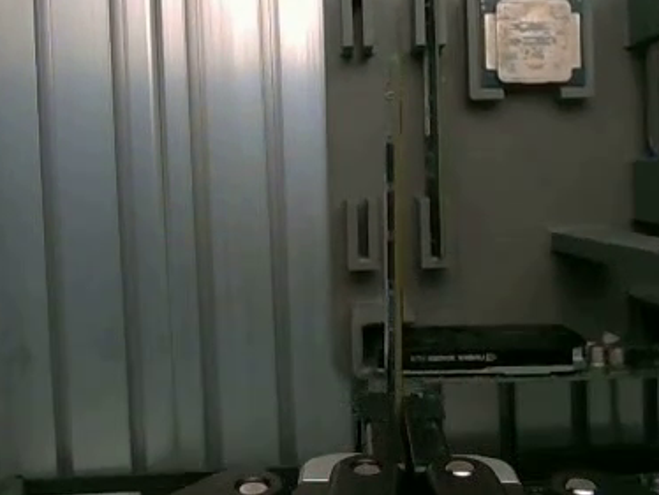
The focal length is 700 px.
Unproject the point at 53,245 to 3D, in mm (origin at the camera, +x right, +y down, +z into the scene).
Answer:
(-146, -1, 371)

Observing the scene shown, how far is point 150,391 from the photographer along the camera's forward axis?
1.235ft

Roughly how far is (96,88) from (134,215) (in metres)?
0.070

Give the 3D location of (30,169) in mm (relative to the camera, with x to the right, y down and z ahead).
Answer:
(-158, -41, 368)

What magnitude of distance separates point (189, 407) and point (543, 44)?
264 millimetres

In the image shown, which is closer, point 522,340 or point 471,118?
point 522,340

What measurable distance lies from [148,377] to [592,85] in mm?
278

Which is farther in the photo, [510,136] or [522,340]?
[510,136]

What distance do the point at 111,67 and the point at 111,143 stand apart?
0.040 meters

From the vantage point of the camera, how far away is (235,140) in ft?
1.204

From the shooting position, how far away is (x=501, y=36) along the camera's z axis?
342 mm

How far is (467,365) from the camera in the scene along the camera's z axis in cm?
29.6

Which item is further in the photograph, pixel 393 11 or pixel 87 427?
pixel 87 427

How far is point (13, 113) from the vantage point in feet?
1.202

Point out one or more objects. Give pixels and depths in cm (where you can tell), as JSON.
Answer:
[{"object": "upright card", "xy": [497, 351], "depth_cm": 29.6}, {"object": "ram", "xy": [392, 210]}, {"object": "tray", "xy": [529, 173], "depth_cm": 36.1}]

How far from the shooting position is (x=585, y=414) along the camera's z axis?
0.379m

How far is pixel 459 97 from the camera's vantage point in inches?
14.05

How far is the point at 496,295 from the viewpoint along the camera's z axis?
0.364 meters
